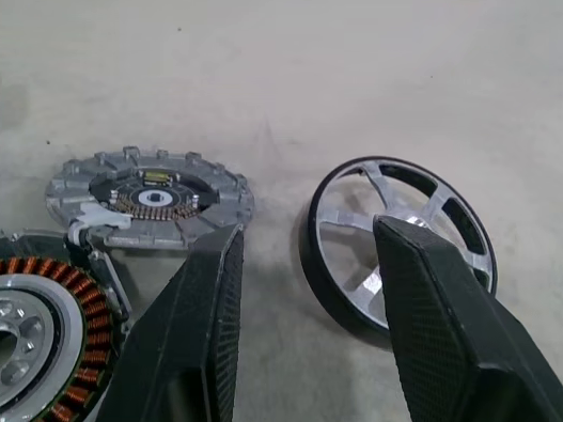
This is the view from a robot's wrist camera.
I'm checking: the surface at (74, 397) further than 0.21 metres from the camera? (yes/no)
No.
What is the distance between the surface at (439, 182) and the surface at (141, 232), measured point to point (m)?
0.127 metres.
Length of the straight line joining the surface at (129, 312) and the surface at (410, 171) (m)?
0.128 metres.
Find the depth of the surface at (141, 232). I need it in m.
0.151 metres.
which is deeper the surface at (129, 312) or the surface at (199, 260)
The surface at (129, 312).
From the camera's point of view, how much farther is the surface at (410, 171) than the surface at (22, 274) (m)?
0.045 metres.
